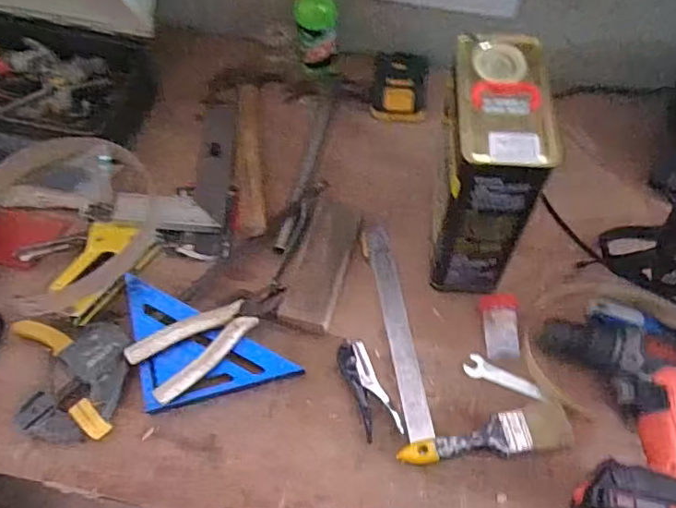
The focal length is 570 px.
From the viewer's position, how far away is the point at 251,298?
681 mm

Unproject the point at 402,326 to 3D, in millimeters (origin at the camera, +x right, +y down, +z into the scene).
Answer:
(81, 92, 694)

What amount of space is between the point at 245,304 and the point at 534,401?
351 millimetres

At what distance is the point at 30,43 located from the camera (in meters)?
0.91

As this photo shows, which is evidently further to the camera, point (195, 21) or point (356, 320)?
point (195, 21)

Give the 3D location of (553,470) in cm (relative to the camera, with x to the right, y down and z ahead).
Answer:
(23.3, 23.4, 58.8)

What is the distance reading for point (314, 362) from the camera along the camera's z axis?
2.183ft

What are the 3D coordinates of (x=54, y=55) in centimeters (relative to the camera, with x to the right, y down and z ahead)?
(-42.2, -29.1, 90.3)

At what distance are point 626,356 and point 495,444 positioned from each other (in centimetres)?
17.5

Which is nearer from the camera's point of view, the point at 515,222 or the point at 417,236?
the point at 515,222

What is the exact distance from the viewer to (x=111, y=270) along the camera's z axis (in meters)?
0.71

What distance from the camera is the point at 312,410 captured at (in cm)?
64.3

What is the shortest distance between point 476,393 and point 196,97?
23.62 inches

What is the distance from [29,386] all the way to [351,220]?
43.8cm

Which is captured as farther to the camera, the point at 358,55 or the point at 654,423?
the point at 358,55

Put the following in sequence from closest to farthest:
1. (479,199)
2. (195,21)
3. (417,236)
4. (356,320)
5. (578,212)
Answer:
(479,199) → (356,320) → (417,236) → (578,212) → (195,21)

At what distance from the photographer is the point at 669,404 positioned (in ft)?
1.93

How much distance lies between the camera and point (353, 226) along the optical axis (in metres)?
0.75

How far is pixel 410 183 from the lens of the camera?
0.81 metres

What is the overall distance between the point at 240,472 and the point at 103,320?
0.25 m

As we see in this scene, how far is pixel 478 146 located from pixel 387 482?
14.06 inches

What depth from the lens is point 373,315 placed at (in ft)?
2.28

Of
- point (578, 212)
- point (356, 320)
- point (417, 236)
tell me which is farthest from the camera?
point (578, 212)
